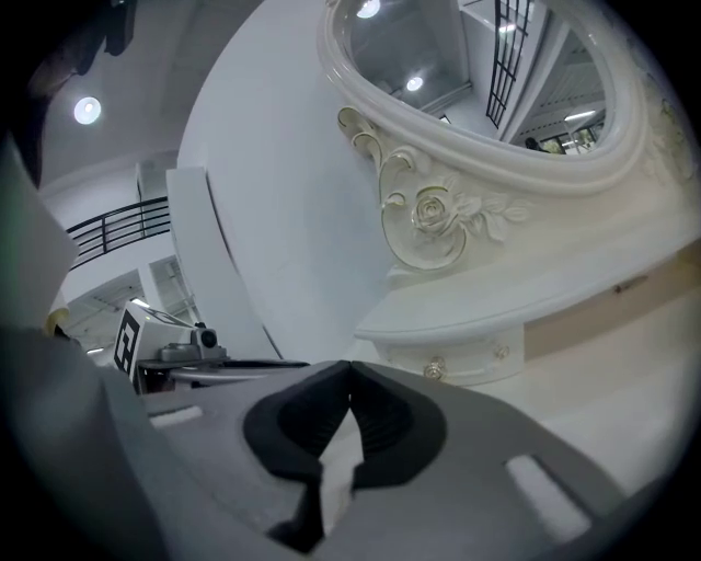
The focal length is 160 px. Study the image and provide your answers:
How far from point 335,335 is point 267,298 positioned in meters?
0.387

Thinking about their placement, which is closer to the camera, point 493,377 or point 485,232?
point 493,377

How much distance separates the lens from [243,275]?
78.3 centimetres

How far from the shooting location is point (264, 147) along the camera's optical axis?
0.394 m

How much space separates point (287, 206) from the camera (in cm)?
42.3

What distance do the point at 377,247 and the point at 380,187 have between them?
0.377ft

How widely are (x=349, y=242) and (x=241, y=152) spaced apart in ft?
1.954

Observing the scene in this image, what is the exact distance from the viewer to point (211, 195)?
0.748 m

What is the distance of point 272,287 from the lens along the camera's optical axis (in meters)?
0.629

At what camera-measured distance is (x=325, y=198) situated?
1.139ft

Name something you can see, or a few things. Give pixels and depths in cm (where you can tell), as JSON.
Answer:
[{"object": "knobbed drawer", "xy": [468, 363], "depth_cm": 13.9}, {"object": "mirror shelf", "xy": [493, 313]}]

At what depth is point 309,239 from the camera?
41.9cm

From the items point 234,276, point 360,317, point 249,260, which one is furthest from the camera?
point 234,276

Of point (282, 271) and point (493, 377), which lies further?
point (282, 271)

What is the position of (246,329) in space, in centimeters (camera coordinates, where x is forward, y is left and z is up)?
(77.2, 55.4, -25.6)

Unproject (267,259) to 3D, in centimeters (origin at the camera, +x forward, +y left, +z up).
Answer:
(57.4, 31.2, 8.1)

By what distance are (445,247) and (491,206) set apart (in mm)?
84

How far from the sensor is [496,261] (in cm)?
18.3
